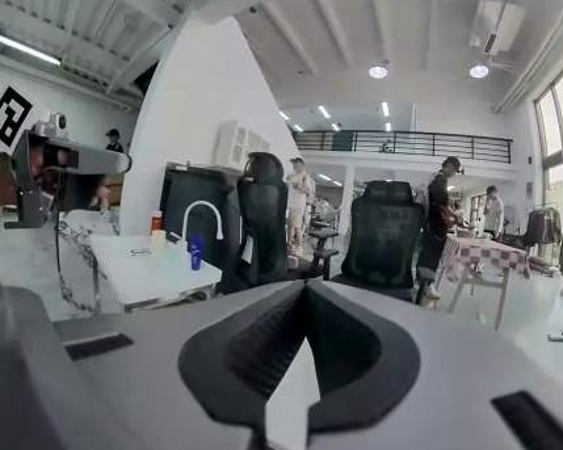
The surface at column 424, row 156 has a depth from the camera of 491.7 cm.
The surface at column 137, row 252 sits 109.2 cm from the camera.
Between the surface at column 269, row 264 and the surface at column 137, row 252, the distance is 79.9 cm.
